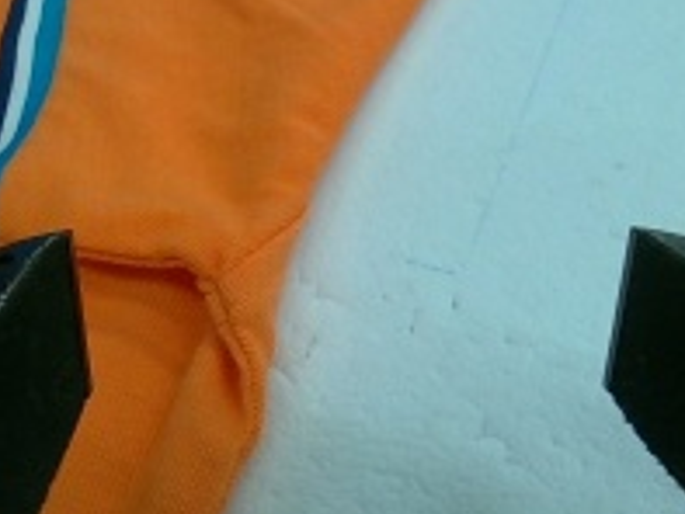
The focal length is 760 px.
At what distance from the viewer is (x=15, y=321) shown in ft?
0.281

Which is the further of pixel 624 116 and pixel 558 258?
pixel 624 116

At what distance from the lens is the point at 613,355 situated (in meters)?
0.113

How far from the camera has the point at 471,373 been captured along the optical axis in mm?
143

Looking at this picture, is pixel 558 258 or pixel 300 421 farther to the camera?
pixel 558 258

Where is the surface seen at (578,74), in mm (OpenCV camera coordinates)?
(59, -46, 200)

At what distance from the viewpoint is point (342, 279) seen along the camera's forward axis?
15.7cm

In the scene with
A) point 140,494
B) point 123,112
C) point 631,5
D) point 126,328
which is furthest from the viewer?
point 631,5

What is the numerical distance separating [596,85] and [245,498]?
13.6 cm

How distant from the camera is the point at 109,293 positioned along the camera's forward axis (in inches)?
6.06

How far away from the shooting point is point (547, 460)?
132 mm

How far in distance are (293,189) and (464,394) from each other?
0.057m

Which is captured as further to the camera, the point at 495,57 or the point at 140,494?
the point at 495,57

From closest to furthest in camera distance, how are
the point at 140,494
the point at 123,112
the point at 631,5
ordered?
the point at 140,494 < the point at 123,112 < the point at 631,5

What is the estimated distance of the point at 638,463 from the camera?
0.432ft

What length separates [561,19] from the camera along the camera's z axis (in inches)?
8.48

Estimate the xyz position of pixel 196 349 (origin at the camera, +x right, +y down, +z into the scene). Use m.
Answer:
(-0.029, 0.018, 0.146)

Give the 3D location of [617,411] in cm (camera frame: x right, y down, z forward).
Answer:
(4.9, 2.8, 13.8)

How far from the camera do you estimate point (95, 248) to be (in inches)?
6.02

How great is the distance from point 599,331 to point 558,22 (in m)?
0.102

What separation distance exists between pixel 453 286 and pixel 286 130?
54mm

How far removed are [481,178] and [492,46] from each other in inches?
1.97

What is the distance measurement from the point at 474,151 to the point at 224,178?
0.194ft
